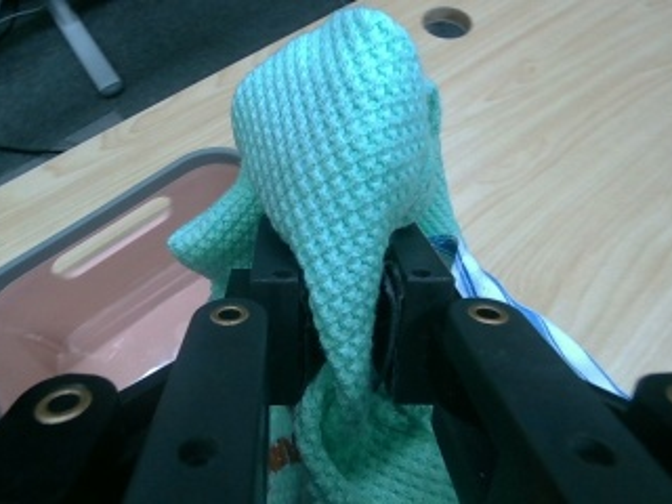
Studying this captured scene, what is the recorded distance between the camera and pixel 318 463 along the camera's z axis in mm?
93

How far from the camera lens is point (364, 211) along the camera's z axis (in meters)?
0.088

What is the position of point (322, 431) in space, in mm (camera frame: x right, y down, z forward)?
(-3, 37, 95)

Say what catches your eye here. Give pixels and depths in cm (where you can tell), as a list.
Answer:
- mint-green waffle cloth (349, 190): 8.8 cm
- blue-and-white striped fabric (563, 347)

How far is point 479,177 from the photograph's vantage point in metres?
0.386

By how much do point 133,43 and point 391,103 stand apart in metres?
1.540

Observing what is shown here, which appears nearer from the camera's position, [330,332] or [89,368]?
[330,332]

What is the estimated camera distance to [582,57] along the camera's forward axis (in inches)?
17.85

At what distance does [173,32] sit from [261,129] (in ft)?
4.974

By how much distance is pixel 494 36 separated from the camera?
466 millimetres

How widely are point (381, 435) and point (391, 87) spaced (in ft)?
0.232

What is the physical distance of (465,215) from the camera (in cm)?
36.9

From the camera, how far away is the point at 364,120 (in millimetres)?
86

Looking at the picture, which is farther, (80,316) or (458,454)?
(80,316)

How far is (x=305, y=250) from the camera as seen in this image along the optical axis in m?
0.090

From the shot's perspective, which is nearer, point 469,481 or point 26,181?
point 469,481

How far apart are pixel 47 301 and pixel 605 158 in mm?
440

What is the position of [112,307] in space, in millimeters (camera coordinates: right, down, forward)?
(-162, 40, 318)
